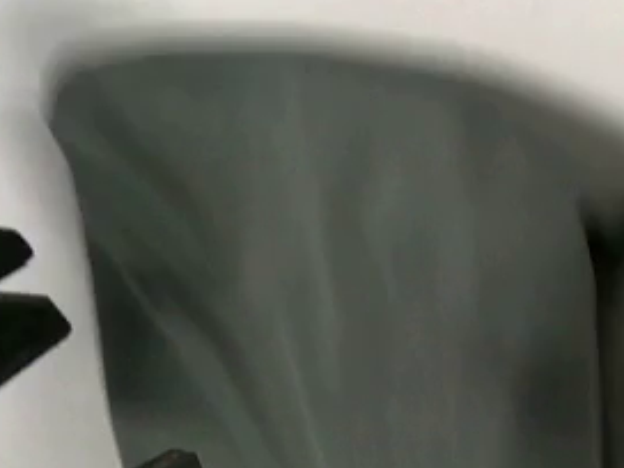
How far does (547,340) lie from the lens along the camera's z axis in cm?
22.6

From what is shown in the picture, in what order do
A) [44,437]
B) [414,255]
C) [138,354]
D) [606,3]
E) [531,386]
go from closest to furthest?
[606,3] → [531,386] → [414,255] → [138,354] → [44,437]

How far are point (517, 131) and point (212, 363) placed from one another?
0.468ft

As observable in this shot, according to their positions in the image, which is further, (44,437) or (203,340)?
(44,437)

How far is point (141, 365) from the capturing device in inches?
13.26

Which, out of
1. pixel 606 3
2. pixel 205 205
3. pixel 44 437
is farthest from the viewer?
pixel 44 437

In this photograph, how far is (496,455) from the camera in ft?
0.78

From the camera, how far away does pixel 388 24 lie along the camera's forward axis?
10.17 inches

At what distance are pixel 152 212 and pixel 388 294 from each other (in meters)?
0.09

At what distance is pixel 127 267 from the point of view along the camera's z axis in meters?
0.33

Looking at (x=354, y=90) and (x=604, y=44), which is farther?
(x=354, y=90)

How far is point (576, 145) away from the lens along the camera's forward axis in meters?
0.22

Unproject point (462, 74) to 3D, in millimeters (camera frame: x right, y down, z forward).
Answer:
(40, -42, 244)

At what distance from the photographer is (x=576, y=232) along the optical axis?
218 mm

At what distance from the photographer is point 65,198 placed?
0.41m

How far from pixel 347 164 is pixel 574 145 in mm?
70

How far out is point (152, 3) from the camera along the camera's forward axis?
1.087 ft

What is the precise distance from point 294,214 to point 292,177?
1.1 centimetres

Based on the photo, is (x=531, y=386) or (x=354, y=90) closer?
(x=531, y=386)

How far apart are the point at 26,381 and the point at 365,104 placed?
318 millimetres

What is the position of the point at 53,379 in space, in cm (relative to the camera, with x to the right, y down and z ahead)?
(-12.9, 7.5, 48.0)

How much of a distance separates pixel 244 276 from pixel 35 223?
16.9 cm

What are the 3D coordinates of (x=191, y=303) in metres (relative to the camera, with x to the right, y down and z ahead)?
(-0.040, 0.024, 0.318)
